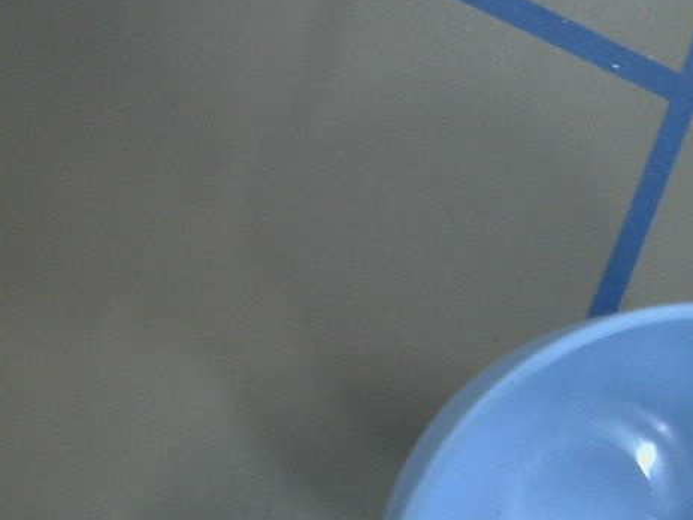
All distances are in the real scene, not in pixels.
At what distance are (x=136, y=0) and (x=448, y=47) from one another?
0.10 meters

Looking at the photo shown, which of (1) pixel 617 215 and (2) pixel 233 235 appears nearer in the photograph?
(2) pixel 233 235

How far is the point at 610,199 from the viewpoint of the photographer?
0.23 meters

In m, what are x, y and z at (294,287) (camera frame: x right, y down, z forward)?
(-0.016, 0.008, 0.211)

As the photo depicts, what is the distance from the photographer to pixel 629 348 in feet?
0.65

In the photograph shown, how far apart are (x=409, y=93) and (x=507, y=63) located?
0.110ft

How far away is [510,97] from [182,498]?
16.0cm

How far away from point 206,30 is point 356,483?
5.72 inches

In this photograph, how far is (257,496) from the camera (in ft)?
0.70

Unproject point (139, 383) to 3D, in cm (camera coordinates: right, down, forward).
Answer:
(-6.1, 3.6, 20.4)

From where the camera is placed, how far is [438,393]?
22.3cm

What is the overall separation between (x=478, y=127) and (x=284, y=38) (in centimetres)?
6.7

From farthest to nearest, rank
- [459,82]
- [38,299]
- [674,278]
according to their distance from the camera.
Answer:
[674,278]
[459,82]
[38,299]

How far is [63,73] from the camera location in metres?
0.19

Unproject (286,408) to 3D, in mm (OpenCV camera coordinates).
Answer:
(-19, 45, 213)

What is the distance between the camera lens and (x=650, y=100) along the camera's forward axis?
9.12 inches

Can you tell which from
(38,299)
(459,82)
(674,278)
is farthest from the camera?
(674,278)

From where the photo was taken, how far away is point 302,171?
209mm

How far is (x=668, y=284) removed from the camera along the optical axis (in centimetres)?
23.8

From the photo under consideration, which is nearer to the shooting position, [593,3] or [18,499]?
[18,499]

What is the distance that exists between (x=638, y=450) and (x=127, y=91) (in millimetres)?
185

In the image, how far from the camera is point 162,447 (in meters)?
0.21
